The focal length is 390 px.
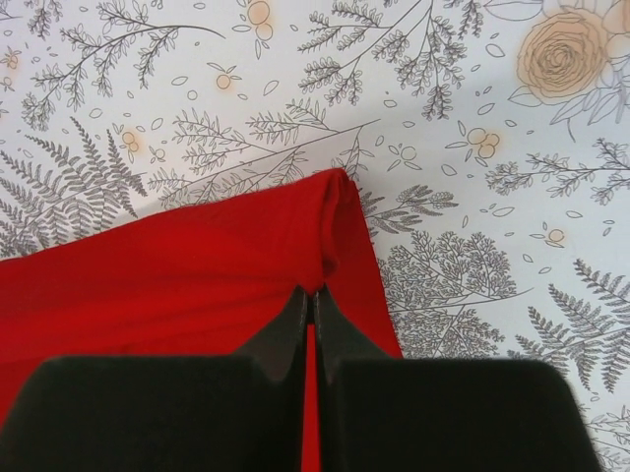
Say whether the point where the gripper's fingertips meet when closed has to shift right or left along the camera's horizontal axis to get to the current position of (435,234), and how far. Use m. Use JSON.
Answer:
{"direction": "right", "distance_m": 0.073}

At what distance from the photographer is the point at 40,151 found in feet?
0.894

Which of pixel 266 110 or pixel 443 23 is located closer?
pixel 443 23

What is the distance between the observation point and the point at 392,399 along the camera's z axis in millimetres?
32

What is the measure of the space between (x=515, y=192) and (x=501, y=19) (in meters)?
0.088

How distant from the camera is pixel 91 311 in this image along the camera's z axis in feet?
0.787

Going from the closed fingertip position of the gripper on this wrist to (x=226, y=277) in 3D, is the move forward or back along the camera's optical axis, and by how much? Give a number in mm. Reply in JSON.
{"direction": "forward", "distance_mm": 61}

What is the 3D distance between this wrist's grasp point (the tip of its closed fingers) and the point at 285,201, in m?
0.061

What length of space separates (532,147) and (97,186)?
0.277 metres

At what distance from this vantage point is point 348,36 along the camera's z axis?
205 mm

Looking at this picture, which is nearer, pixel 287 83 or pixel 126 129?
pixel 287 83

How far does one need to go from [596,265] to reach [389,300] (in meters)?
0.118

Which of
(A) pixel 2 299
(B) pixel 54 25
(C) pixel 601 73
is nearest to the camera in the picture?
(C) pixel 601 73

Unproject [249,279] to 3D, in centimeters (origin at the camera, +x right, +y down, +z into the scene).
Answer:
(-3.5, 2.1, 20.9)

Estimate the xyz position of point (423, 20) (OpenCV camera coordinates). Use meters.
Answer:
(0.055, -0.112, 0.195)

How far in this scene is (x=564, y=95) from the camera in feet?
0.629

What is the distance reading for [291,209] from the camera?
0.620 feet

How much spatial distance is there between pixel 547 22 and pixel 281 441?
218 millimetres

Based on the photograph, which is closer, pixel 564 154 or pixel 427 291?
pixel 564 154

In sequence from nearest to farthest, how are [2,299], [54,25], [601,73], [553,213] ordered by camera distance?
1. [601,73]
2. [553,213]
3. [54,25]
4. [2,299]

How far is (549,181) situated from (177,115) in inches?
8.66

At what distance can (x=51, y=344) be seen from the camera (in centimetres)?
26.0

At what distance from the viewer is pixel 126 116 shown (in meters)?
0.249

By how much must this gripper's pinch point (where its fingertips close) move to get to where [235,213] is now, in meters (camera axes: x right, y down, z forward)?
(-0.041, -0.033, 0.055)

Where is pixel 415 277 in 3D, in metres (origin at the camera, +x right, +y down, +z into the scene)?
(0.063, 0.023, 0.241)

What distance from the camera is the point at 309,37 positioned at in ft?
0.687

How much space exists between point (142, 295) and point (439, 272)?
179 millimetres
